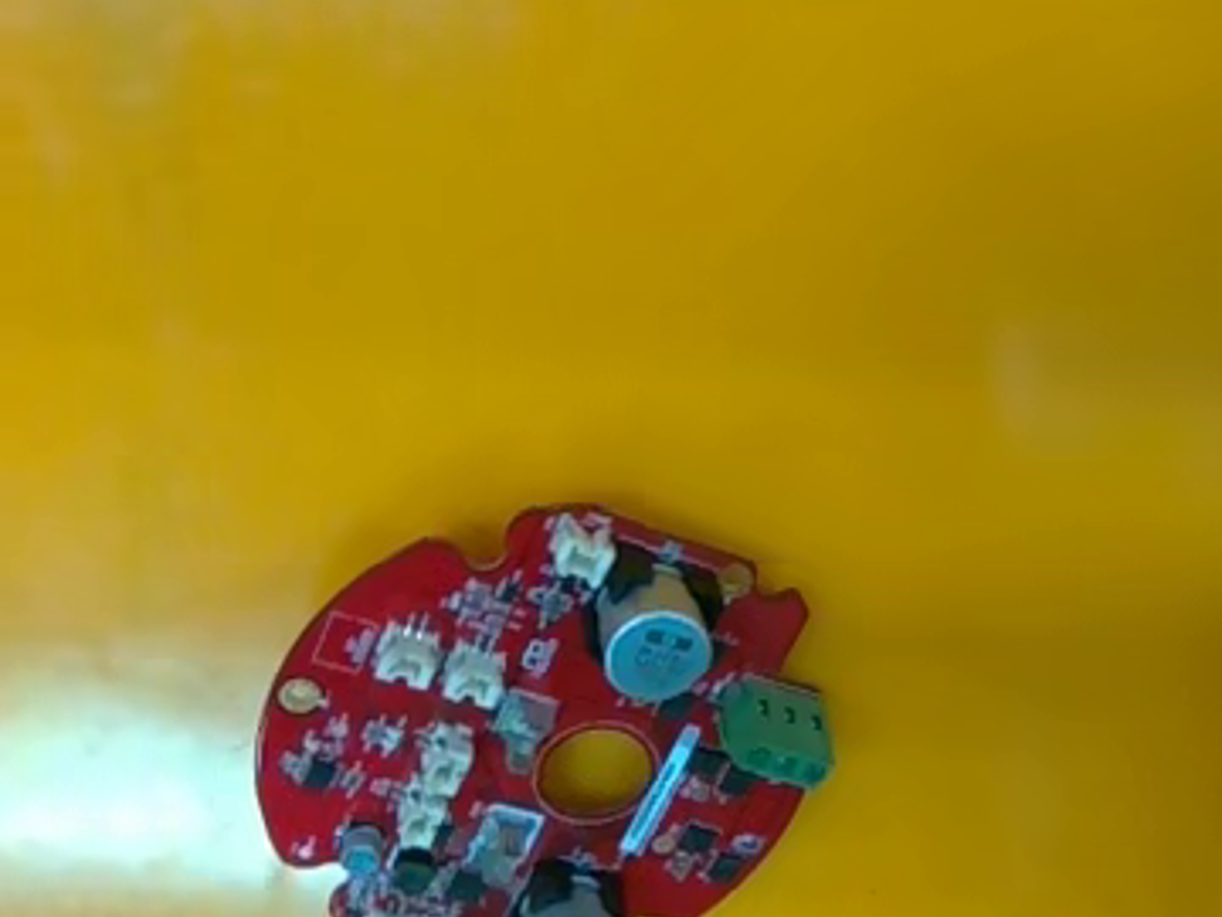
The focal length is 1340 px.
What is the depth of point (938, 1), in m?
0.189
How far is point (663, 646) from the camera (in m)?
0.195
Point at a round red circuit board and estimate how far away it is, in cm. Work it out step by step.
Pixel: (558, 782)
Opposite edges: (261, 812), (778, 670)
Apparent span = √((778 - 261)² + (812 - 670)²) = 536 px
True span ≈ 8.6 cm
Distance from the camera = focal length × true span / apparent span = 1340 × 8.6 / 536 = 21.5 cm
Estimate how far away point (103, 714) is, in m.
0.222
